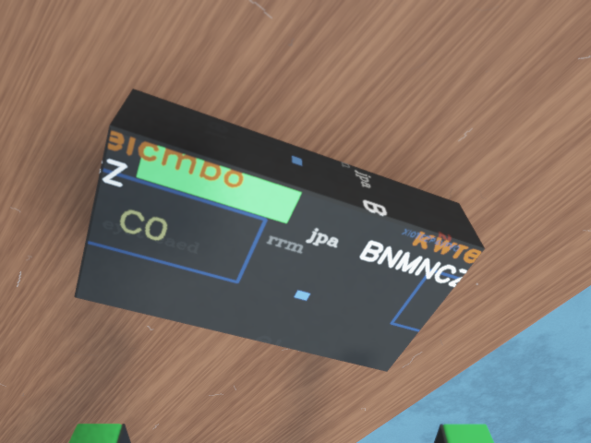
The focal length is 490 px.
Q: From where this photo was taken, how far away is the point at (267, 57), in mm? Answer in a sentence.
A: In this image, the depth of the point at (267, 57) is roughly 128 mm.
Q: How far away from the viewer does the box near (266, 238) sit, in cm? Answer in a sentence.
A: In this image, the depth of the box near (266, 238) is roughly 13.2 cm.
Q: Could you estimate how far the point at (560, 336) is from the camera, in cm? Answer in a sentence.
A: Along the camera's viewing axis, the point at (560, 336) is 20.0 cm out.
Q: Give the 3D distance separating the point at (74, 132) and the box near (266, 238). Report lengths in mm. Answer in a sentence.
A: Between the point at (74, 132) and the box near (266, 238), the distance is 63 mm.
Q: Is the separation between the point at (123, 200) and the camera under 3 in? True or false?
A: false
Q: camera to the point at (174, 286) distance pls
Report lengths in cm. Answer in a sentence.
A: The point at (174, 286) appears at a camera distance of 14.1 cm.
